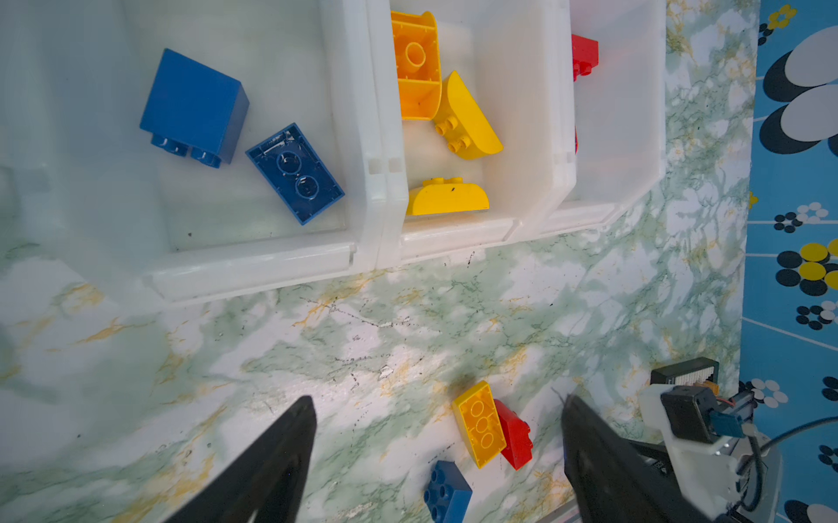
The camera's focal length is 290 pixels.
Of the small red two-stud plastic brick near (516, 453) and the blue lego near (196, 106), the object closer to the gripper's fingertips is the blue lego.
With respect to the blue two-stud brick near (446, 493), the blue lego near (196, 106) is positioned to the left in the frame.
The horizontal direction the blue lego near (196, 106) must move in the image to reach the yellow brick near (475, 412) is right.
